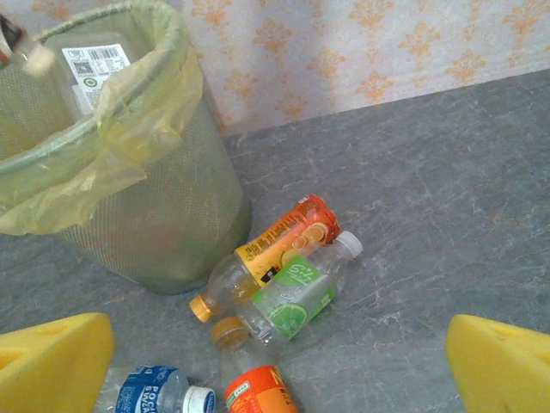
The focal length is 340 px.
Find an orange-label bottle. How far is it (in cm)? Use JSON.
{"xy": [259, 391], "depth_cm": 30.8}
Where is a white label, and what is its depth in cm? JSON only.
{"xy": [92, 64], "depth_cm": 36.1}
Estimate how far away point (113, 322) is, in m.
0.46
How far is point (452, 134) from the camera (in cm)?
50.3
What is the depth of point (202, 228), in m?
0.39
